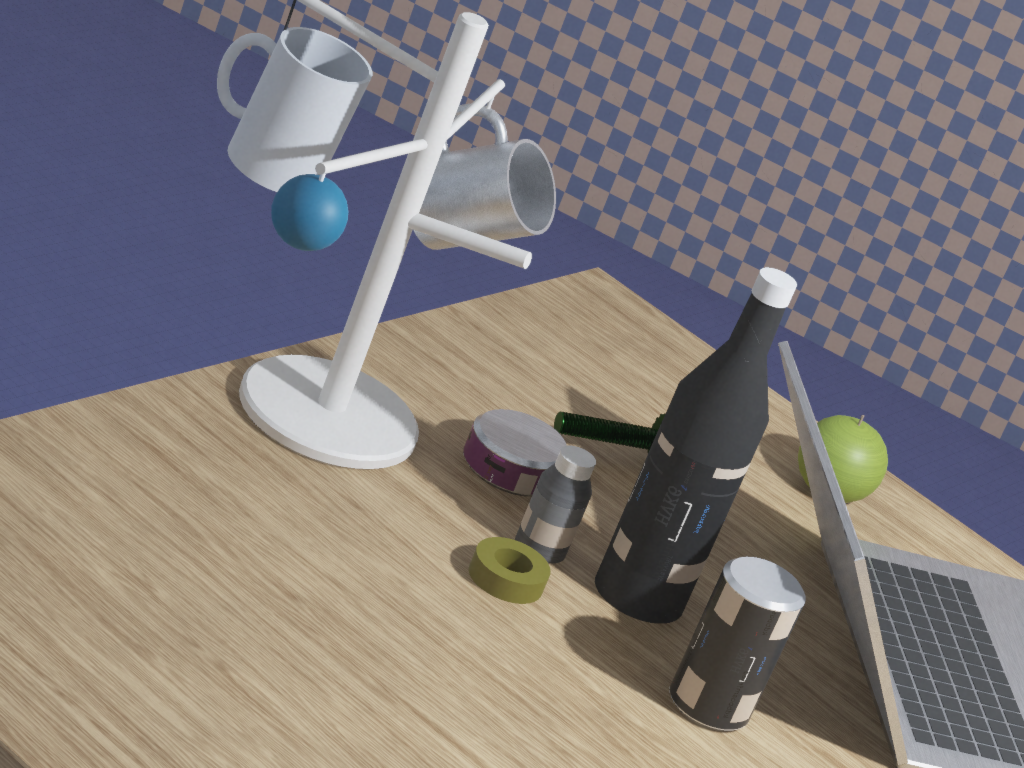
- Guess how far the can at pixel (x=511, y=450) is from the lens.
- 247cm
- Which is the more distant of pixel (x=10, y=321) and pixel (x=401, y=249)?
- pixel (x=10, y=321)
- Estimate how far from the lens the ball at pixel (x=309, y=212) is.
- 219cm
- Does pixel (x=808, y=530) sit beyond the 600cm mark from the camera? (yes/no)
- no
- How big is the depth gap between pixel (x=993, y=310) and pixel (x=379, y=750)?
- 298cm
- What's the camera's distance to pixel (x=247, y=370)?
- 248cm
